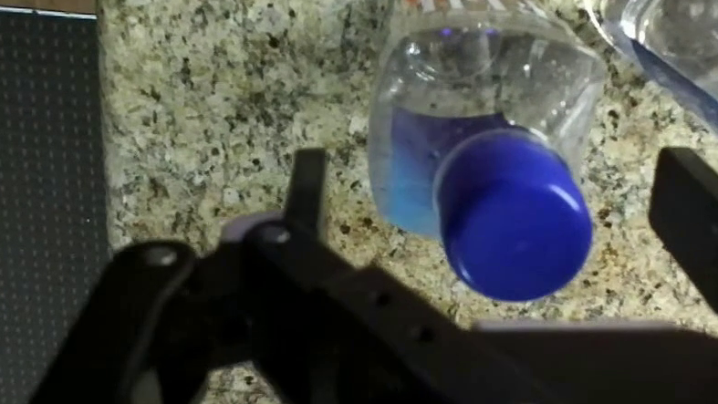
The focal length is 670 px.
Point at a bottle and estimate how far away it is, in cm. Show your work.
Position in the image: (492, 75)
Endpoints: (370, 124), (583, 142)
Size in the image = √((583 - 370)² + (142 - 124)²) = 214 px
True size ≈ 5.7 cm
Distance = focal length · true size / size in the image = 670 · 5.7 / 214 = 17.8 cm
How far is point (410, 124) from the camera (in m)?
0.17
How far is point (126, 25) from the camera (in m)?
0.31
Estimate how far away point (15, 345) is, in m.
1.45
